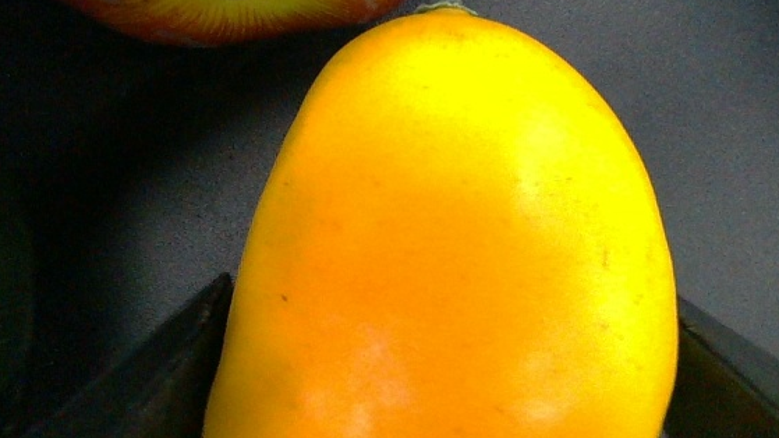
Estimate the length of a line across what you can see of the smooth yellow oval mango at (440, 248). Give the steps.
True span: about 5.7 cm
Edges: (245, 248), (668, 248)
Span in pixels = 668 - 245 = 423 px
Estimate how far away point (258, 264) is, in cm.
7.4
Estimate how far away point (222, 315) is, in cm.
8.8
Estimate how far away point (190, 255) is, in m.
0.111
